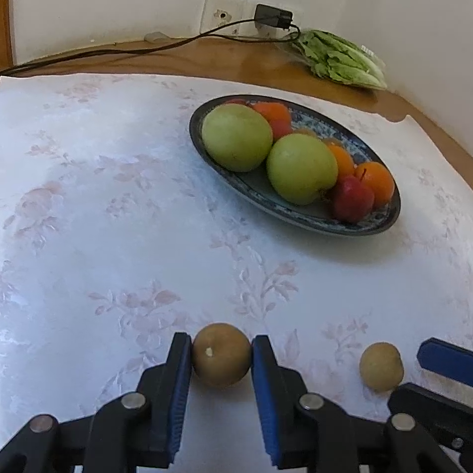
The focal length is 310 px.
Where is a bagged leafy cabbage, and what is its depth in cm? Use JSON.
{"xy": [334, 58], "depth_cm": 42.8}
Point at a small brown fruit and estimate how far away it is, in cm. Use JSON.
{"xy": [220, 347], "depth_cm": 11.2}
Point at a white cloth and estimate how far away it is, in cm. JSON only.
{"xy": [68, 233], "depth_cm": 15.3}
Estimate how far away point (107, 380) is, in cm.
11.7
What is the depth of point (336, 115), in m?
0.332
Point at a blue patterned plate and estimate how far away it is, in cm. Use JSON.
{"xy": [323, 127], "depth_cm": 26.8}
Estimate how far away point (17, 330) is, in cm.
11.7
